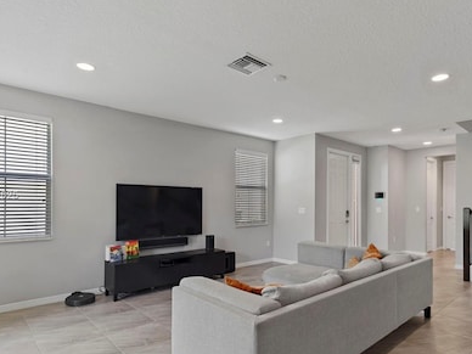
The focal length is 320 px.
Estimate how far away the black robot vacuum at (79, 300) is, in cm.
404.3
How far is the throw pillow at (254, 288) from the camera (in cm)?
228.9
